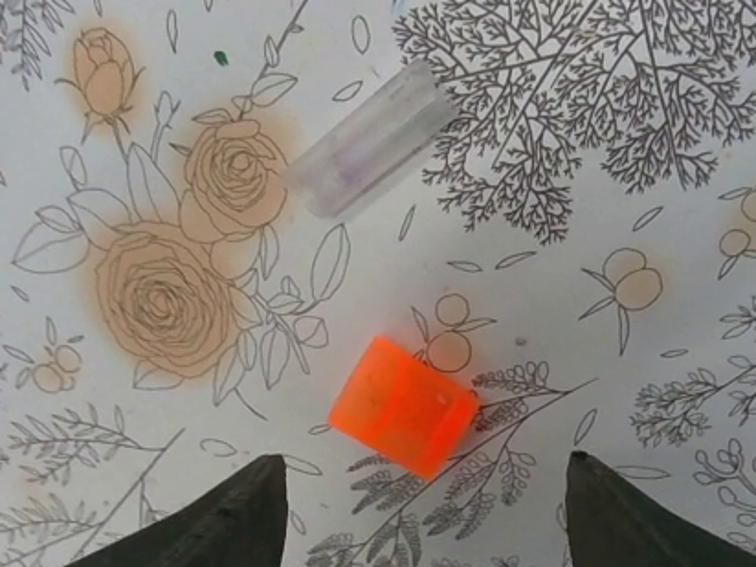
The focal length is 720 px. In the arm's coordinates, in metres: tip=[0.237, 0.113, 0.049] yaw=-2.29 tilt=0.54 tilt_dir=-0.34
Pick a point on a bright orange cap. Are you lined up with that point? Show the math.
Bright orange cap: at (404, 404)
Spot straight below the gripper: (452, 422)
Gap right in the picture ≈ -0.013 m
Gap up in the picture ≈ 0.004 m
Picture right, in the arm's axes = (cos(yaw), sin(yaw)) = (cos(-2.29), sin(-2.29)) = (-0.659, -0.752)
Picture up, in the arm's axes = (-sin(yaw), cos(yaw)) = (0.752, -0.659)
Move = gap right × picture right + gap up × picture up = -0.013 × (-0.659, -0.752) + 0.004 × (0.752, -0.659) = (0.012, 0.007) m
Target = tip + move = (0.237, 0.113) + (0.012, 0.007) = (0.249, 0.120) m
Length of the move = √(0.012² + 0.007²) = 0.014 m
Lined up (within 0.02 m)? 0.014 < 0.02, so yes
